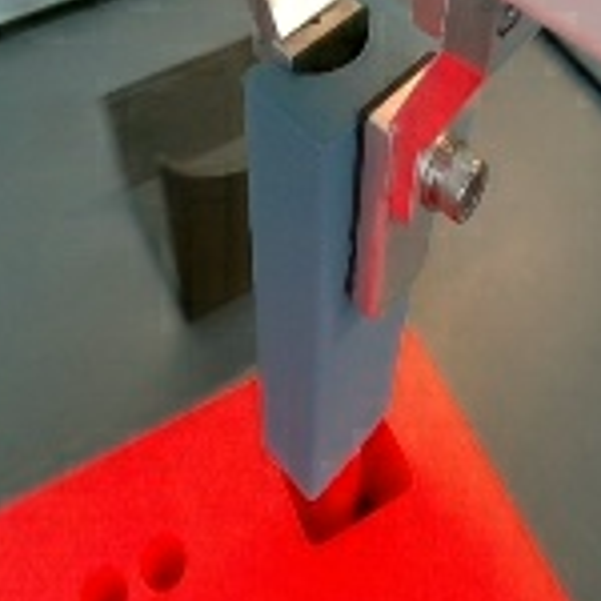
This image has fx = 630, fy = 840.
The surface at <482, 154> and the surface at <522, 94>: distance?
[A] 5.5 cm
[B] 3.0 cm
[A] 5.5 cm
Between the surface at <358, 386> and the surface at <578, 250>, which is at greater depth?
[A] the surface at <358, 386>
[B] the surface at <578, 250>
[B] the surface at <578, 250>
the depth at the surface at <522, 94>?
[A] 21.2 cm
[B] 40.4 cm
[B] 40.4 cm
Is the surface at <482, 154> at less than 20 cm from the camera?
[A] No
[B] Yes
[A] No
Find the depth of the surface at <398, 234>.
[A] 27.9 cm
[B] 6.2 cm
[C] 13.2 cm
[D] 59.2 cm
[C] 13.2 cm
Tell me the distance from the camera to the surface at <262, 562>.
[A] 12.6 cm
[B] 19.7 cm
[B] 19.7 cm
